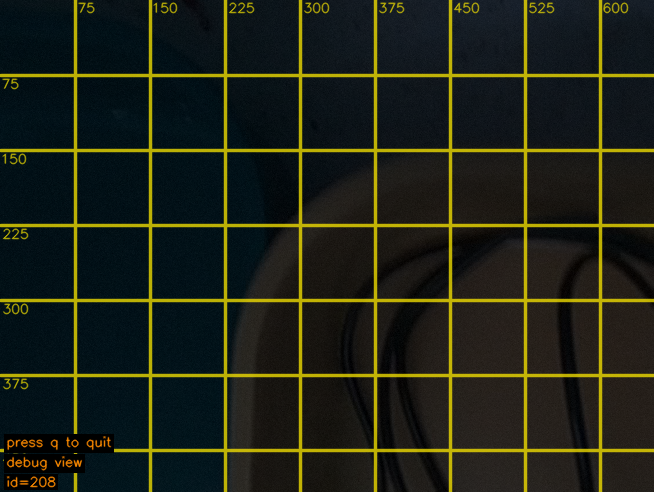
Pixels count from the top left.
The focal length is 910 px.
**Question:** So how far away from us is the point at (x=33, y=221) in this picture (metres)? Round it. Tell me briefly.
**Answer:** Roughly 0.29 meters.

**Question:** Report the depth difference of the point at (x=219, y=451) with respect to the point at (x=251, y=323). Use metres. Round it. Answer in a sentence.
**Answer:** Depth difference is 0.07 meters.

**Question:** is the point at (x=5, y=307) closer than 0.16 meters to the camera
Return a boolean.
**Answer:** false

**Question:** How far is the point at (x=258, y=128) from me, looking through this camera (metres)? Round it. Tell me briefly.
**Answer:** About 0.28 meters.

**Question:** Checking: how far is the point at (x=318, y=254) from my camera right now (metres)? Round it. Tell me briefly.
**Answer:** Maybe 0.21 meters.

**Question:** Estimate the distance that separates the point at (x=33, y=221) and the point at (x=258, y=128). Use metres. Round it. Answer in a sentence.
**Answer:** It comes to 0.08 meters.

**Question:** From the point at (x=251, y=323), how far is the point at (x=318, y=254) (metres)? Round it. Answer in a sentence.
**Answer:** I'd say 0.02 meters.

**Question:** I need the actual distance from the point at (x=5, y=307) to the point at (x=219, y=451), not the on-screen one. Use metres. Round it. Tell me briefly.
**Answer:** approx 0.08 meters

